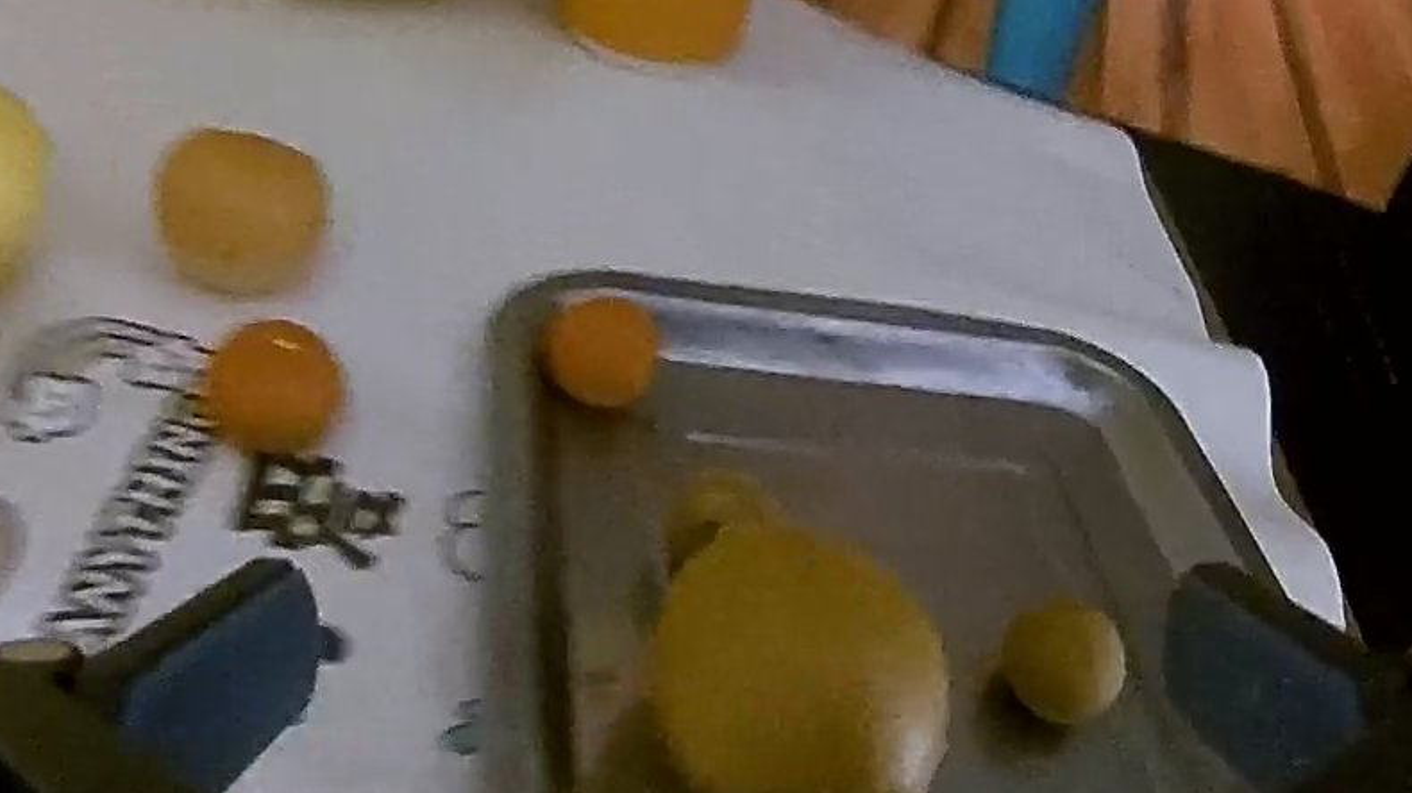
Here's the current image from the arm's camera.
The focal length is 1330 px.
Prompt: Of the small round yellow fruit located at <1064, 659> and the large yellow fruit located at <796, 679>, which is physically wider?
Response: large yellow fruit

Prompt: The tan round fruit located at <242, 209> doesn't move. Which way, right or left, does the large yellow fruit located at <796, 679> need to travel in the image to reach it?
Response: left

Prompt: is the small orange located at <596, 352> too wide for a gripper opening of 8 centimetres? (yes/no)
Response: No

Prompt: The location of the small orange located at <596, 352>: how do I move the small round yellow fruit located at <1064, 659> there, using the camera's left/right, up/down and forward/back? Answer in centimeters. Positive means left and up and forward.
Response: 10.9, 6.5, 5.6

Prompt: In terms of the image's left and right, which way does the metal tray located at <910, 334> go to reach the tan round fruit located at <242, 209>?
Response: left

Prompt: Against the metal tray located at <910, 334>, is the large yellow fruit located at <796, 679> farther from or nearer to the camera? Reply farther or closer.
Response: closer

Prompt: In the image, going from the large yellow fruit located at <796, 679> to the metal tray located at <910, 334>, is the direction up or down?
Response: up

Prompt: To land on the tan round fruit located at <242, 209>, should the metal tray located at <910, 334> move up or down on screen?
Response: up

